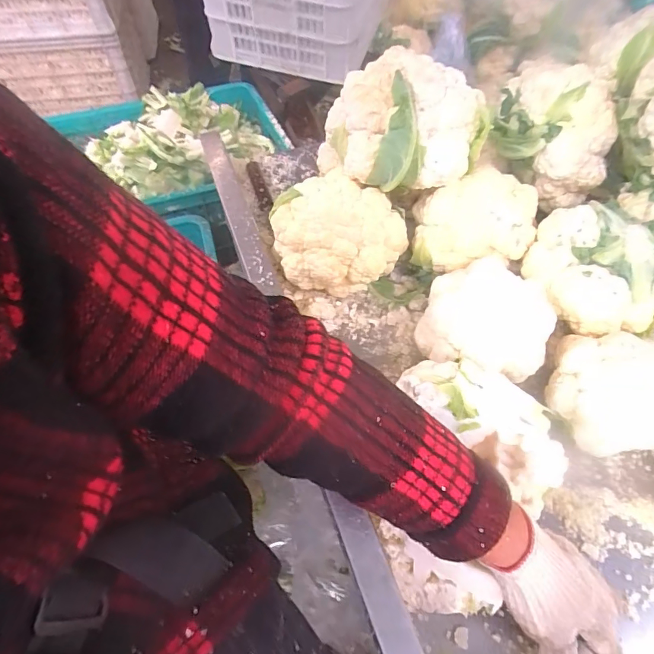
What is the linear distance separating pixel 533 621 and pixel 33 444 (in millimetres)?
367

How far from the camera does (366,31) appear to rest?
2.772 ft

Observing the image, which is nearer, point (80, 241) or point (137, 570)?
point (80, 241)

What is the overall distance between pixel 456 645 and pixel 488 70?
1.225 meters

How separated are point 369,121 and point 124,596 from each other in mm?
477

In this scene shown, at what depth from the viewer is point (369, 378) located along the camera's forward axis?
309 mm

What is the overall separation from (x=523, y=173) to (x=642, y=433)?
389mm

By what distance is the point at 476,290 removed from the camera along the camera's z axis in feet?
1.596

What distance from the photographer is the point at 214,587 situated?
0.324 meters

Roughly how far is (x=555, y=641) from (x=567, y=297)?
342 millimetres

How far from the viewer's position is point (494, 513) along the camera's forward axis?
315 mm

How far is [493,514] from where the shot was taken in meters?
0.315

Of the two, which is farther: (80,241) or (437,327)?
(437,327)

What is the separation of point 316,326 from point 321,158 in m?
0.426

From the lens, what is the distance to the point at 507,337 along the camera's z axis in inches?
18.53

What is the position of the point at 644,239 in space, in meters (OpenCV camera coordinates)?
(0.373, -0.102, 0.472)

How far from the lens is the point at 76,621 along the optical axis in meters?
0.205

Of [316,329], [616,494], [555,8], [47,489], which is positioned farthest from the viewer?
[555,8]

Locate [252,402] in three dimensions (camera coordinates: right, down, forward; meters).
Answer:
(-0.043, 0.045, 0.259)

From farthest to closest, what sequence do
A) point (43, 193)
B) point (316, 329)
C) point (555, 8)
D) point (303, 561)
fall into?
point (555, 8) > point (303, 561) > point (316, 329) > point (43, 193)

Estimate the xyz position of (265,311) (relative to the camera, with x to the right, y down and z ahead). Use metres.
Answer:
(-0.037, -0.010, 0.268)

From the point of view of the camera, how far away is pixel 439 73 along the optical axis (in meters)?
0.474

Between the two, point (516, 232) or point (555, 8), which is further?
point (555, 8)
